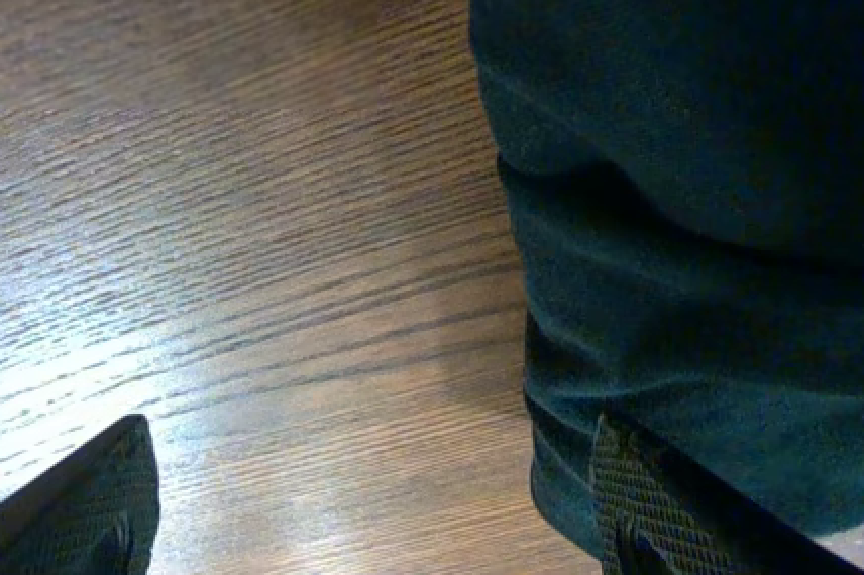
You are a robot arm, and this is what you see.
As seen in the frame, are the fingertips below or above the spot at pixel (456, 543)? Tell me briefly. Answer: In the frame, the fingertips are above the spot at pixel (456, 543).
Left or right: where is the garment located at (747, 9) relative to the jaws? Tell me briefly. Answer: Relative to the end effector, the garment located at (747, 9) falls on the right.
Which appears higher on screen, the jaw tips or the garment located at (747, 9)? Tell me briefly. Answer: In the 2D image, the garment located at (747, 9) appears higher than the jaw tips.
